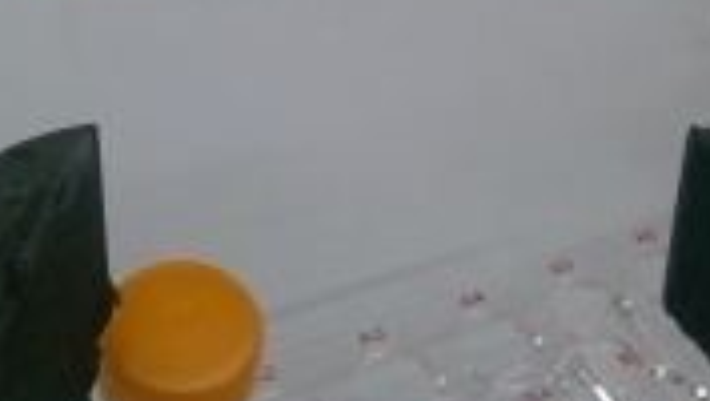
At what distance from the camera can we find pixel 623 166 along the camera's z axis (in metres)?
0.324

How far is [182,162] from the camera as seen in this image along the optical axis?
0.284 m

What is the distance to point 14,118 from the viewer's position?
28.2cm

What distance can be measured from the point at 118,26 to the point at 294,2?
7.3cm

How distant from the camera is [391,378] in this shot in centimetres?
16.7

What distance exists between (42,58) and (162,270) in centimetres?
22.7

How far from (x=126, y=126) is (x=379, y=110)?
0.091 m

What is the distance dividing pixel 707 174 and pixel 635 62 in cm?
27.6

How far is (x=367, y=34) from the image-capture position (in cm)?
34.7

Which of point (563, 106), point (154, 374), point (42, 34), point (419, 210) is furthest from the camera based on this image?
point (563, 106)

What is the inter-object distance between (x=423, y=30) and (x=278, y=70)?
6.8 cm

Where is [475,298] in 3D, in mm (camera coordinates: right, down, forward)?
(25, 20, 184)

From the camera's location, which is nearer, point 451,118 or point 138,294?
point 138,294

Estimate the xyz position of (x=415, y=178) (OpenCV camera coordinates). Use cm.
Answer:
(2.0, -0.8, 30.0)

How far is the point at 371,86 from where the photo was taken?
327 millimetres

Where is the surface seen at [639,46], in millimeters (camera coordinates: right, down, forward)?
(120, -66, 376)

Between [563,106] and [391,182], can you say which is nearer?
[391,182]

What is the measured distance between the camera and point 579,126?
0.334 m

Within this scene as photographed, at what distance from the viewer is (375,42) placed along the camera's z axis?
1.128 feet

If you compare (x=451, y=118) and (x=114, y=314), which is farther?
(x=451, y=118)

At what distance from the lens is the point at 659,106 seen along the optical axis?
0.350 m

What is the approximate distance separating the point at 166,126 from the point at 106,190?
3.5 centimetres

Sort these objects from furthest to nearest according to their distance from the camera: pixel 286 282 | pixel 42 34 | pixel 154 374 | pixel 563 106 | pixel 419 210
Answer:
1. pixel 563 106
2. pixel 42 34
3. pixel 419 210
4. pixel 286 282
5. pixel 154 374
